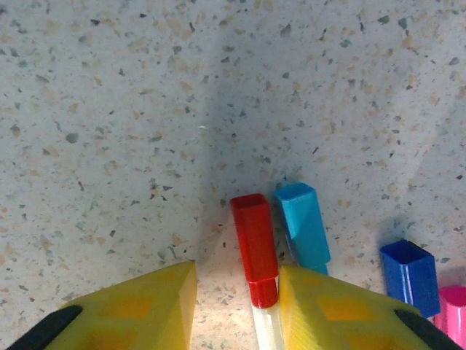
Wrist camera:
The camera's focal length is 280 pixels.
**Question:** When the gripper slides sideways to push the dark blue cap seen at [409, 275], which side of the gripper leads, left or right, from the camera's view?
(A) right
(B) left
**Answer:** (A)

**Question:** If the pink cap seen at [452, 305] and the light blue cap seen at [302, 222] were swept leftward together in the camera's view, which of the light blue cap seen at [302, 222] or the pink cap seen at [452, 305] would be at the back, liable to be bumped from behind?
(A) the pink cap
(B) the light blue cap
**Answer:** (A)

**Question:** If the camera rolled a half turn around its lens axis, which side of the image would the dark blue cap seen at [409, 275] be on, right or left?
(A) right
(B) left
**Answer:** (B)

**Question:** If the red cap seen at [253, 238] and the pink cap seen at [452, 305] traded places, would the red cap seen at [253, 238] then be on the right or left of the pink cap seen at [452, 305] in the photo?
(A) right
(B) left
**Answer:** (A)

